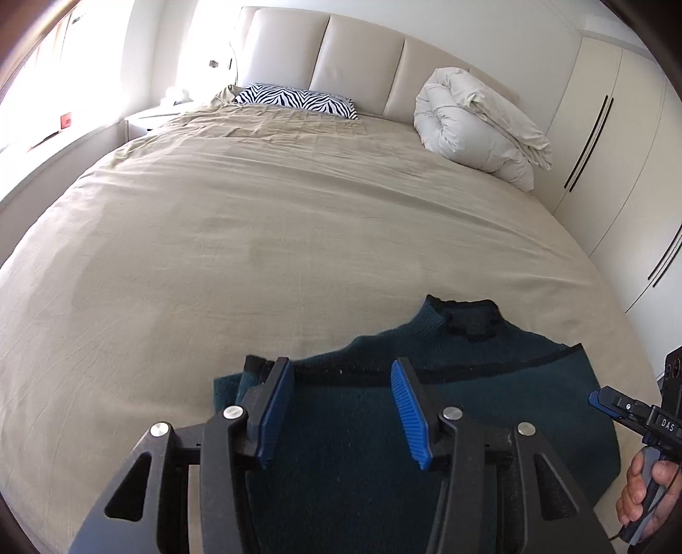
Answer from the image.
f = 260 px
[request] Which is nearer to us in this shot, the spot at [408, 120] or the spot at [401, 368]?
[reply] The spot at [401, 368].
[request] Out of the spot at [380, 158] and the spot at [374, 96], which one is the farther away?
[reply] The spot at [374, 96].
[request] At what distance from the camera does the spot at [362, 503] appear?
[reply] 12 cm.
